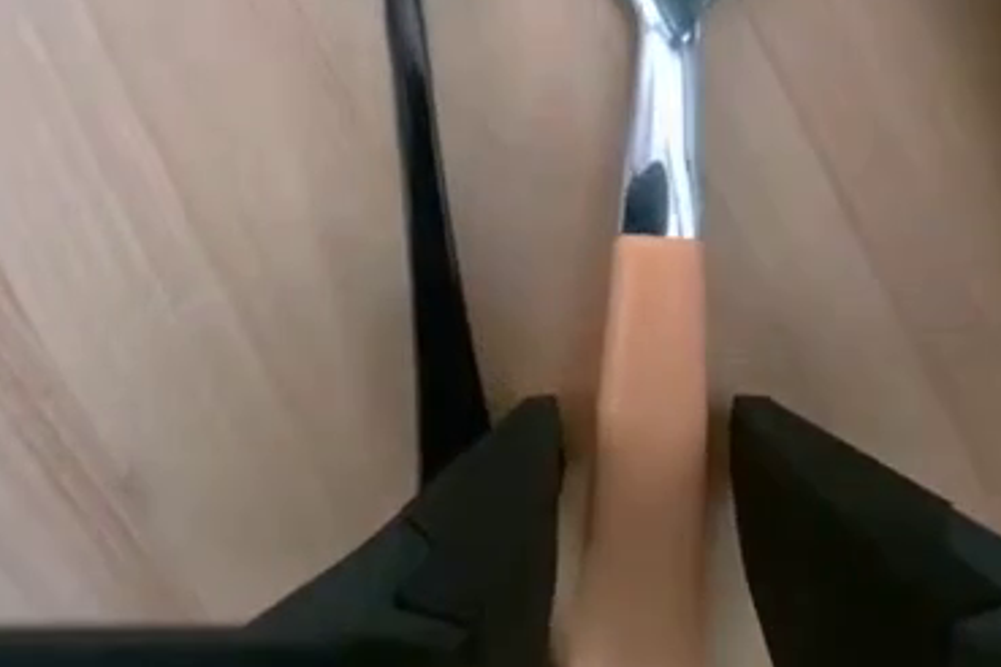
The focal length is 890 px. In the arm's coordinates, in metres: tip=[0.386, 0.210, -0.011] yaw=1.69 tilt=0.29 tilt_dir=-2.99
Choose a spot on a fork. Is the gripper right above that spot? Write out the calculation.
Fork: pixel (657, 210)
Where the gripper would land: (656, 436)
Gap right in the image ≈ -0.002 m
Gap up in the image ≈ 0.027 m
Image right, in the arm's axes = (cos(yaw), sin(yaw)) = (cos(1.69), sin(1.69)) = (-0.119, 0.993)
Image up, in the arm's axes = (-sin(yaw), cos(yaw)) = (-0.993, -0.119)
Move = gap right × image right + gap up × image up = -0.002 × (-0.119, 0.993) + 0.027 × (-0.993, -0.119) = (-0.027, -0.005) m
New position = tip + move = (0.386, 0.210) + (-0.027, -0.005) = (0.359, 0.205) m
Length of the move = √((-0.027)² + (-0.005)²) = 0.027 m
Lined up (within 0.02 m)? 0.027 ≥ 0.02, so no
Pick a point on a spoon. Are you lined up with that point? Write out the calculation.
Spoon: pixel (408, 128)
Where the gripper would land: (656, 436)
Gap right in the image ≈ -0.029 m
Gap up in the image ≈ 0.037 m
Image right, in the arm's axes = (cos(yaw), sin(yaw)) = (cos(1.69), sin(1.69)) = (-0.119, 0.993)
Image up, in the arm's axes = (-sin(yaw), cos(yaw)) = (-0.993, -0.119)
Move = gap right × image right + gap up × image up = -0.029 × (-0.119, 0.993) + 0.037 × (-0.993, -0.119) = (-0.033, -0.033) m
New position = tip + move = (0.386, 0.210) + (-0.033, -0.033) = (0.353, 0.177) m
Length of the move = √((-0.033)² + (-0.033)²) = 0.047 m
Lined up (within 0.02 m)? 0.047 ≥ 0.02, so no
